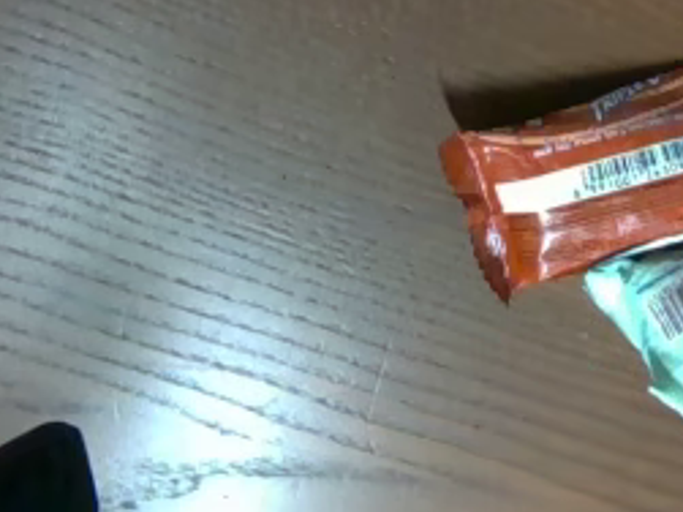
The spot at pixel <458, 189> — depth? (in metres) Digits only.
0.233
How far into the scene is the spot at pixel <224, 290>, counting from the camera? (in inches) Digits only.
10.3
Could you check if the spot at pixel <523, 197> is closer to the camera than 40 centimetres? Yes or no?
Yes.
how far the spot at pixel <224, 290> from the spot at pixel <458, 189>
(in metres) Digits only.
0.073
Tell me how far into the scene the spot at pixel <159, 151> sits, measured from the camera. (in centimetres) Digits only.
24.4
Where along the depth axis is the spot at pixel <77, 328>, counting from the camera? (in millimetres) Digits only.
263
